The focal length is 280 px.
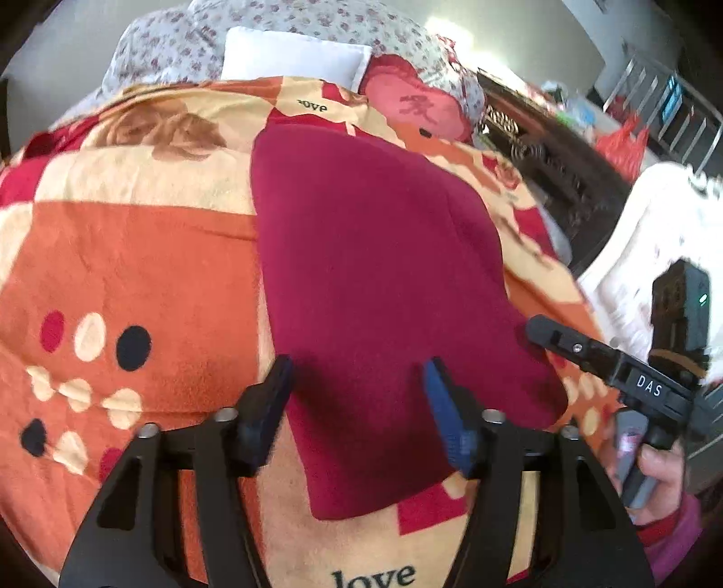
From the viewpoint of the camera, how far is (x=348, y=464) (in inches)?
4.70

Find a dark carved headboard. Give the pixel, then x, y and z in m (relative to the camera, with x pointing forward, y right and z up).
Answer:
(542, 149), at (0.825, 0.744, 0.587)

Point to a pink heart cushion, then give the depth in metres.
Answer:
(416, 108), 0.673 metres

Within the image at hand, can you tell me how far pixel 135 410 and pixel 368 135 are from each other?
453mm

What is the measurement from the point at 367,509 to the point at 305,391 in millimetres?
72

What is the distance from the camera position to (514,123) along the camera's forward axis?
0.908 m

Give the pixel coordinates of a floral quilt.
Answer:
[171,40]

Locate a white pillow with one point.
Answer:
(294, 54)

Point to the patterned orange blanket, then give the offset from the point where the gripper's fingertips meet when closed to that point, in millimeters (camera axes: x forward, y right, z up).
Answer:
(135, 271), offset (27, -166, 53)

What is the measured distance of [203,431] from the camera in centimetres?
6.6

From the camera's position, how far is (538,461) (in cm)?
6.2

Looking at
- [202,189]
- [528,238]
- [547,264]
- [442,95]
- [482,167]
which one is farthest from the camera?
[442,95]

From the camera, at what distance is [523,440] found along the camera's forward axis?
0.223 feet

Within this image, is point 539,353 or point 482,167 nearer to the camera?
point 539,353

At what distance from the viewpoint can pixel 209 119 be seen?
0.267 metres

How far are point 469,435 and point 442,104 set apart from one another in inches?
36.43

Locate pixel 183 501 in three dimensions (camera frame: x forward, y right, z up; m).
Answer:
(0.095, -0.093, -0.109)

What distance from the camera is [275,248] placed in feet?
0.538

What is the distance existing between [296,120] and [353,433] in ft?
1.328

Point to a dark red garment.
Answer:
(374,271)

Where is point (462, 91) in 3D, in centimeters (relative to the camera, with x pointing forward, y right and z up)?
(79.1, 39.5, 77.5)

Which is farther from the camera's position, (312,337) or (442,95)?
(442,95)

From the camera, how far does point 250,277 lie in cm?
18.2
